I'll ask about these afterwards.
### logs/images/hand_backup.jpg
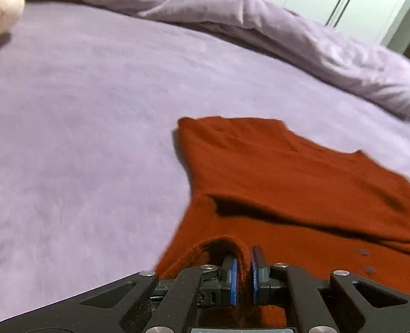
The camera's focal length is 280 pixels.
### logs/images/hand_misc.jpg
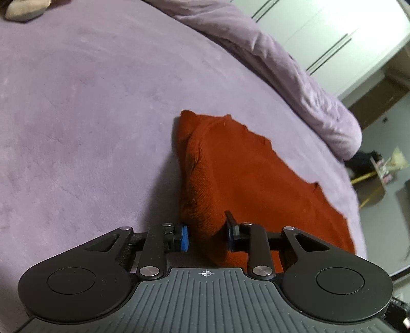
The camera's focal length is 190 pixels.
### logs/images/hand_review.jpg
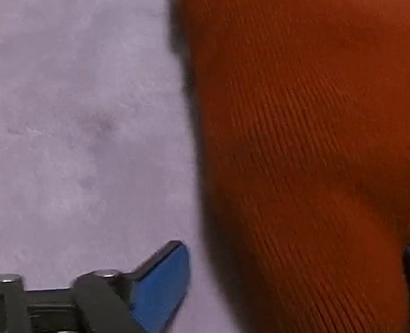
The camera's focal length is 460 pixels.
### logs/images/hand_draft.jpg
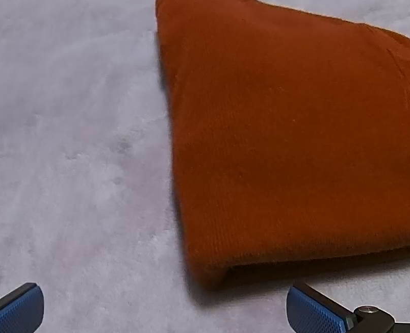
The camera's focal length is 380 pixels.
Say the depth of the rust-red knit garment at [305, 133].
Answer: 225 millimetres.
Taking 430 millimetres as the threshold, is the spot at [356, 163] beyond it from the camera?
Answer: No.
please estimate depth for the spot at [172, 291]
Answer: 217 millimetres.
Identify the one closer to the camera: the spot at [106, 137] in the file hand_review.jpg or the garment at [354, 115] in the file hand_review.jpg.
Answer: The garment at [354, 115] in the file hand_review.jpg.
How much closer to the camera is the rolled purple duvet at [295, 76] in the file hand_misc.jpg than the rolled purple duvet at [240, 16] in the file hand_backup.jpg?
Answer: 134 millimetres.
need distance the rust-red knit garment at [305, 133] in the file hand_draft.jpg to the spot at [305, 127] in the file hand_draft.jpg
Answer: 4 millimetres.
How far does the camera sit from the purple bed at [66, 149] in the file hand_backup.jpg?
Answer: 291 millimetres.
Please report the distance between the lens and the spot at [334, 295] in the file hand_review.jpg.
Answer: 116 millimetres.
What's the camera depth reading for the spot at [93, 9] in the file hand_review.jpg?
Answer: 244 millimetres.
